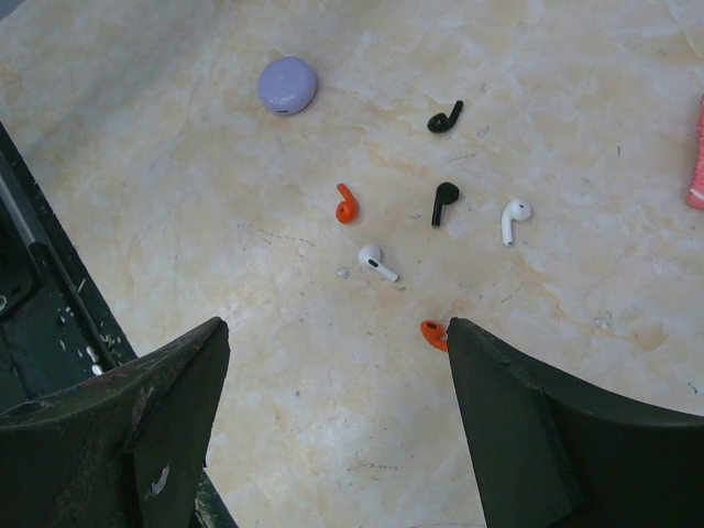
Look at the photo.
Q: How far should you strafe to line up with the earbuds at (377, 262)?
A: Right 22 millimeters
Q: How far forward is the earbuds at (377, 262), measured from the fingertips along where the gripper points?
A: 113 millimeters
